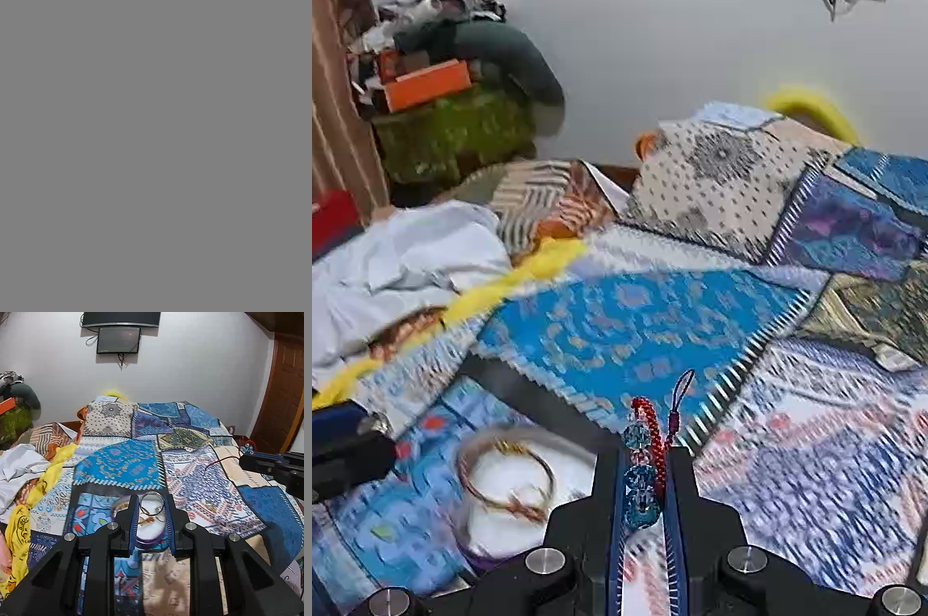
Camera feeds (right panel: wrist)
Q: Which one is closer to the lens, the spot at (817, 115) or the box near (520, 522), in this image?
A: The box near (520, 522).
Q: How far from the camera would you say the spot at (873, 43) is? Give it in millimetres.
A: About 1130 mm from the camera.
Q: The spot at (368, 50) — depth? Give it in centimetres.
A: 155.4 cm from the camera.
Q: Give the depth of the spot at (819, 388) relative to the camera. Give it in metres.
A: The depth is 0.344 m.
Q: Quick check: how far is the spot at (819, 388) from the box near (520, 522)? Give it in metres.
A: 0.229 m
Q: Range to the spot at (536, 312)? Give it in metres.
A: It's roughly 0.431 m from the lens.
